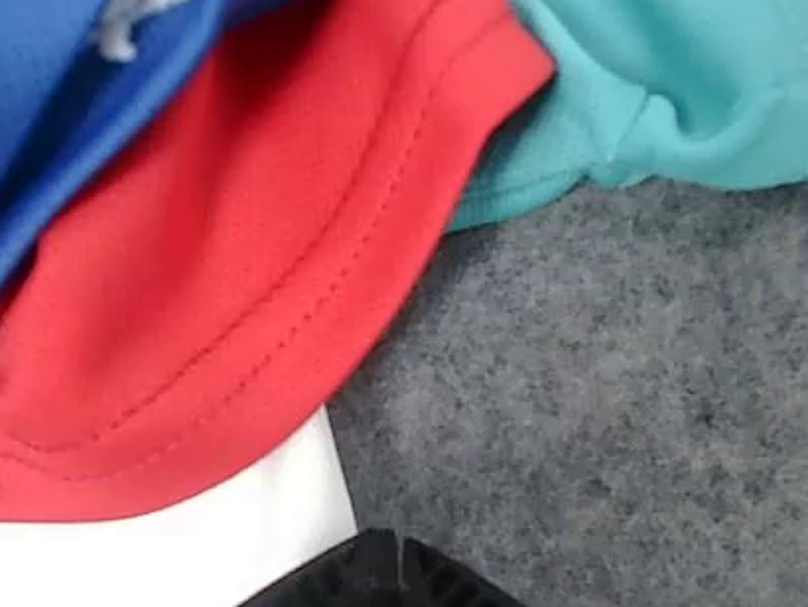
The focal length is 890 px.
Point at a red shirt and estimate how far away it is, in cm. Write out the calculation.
Position in the image: (207, 292)
Edge pixels: (111, 165), (343, 379)
Apparent size = √((343 - 111)² + (379 - 165)²) = 316 px
Real size ≈ 4.1 cm
Distance from the camera = focal length × real size / apparent size = 890 × 4.1 / 316 = 11.5 cm
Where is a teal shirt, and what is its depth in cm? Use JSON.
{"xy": [710, 56], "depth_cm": 12.3}
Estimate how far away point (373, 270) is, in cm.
12.5
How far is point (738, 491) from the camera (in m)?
0.136
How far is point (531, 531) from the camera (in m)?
0.137
